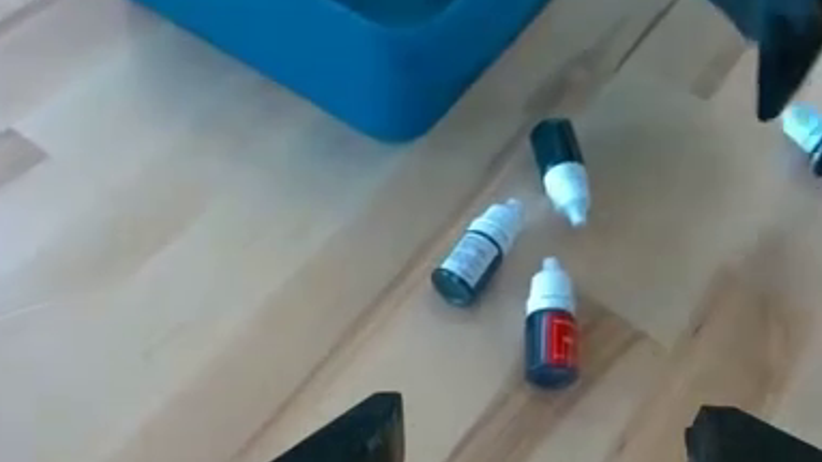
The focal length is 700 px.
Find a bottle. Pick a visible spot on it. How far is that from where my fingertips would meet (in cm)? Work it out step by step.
Where the fingertips would meet: at (553, 427), depth ≈ 11.0 cm
Bottle: at (552, 323), depth ≈ 24.9 cm
Forward = object depth − fingertip depth = 24.9 − 11.0 = 13.9 cm
Right of the fingertips ≈ 1.3 cm
Down from the fingertips ≈ -1.3 cm
Straight-line distance = √(forward² + right² + down²) = √(13.9² + 1.3² + (-1.3)²) = 14.0 cm
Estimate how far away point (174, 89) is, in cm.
30.4
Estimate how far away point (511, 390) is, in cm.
25.6
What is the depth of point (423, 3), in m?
0.35
